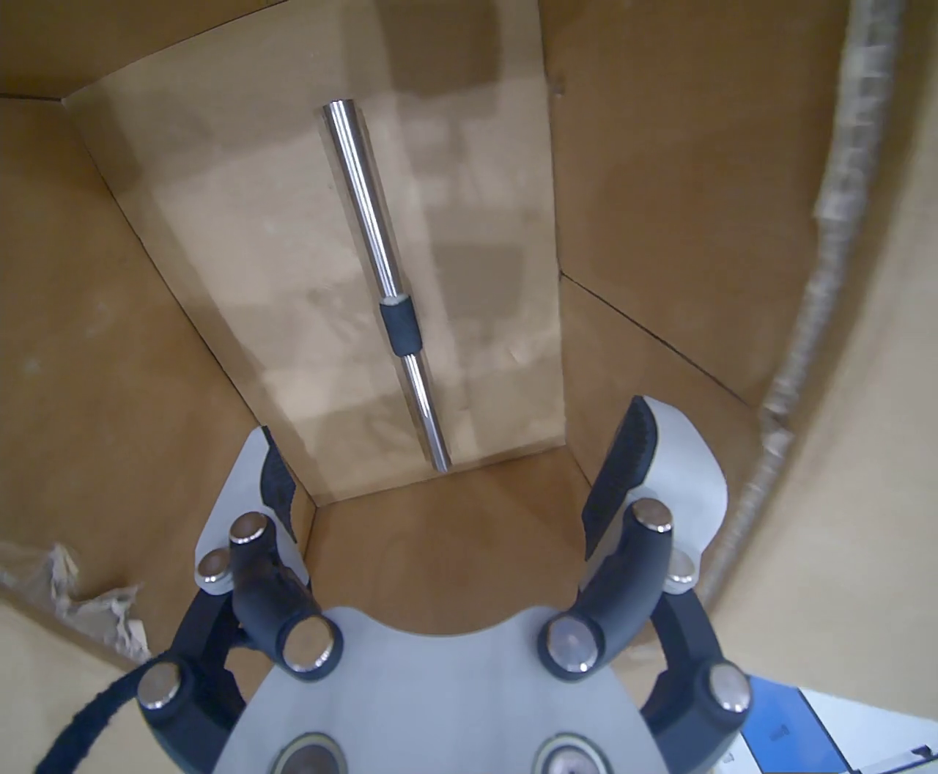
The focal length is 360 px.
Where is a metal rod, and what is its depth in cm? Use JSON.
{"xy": [364, 197], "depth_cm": 17.0}
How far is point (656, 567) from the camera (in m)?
0.068
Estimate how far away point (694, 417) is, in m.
0.115
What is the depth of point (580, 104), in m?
0.131
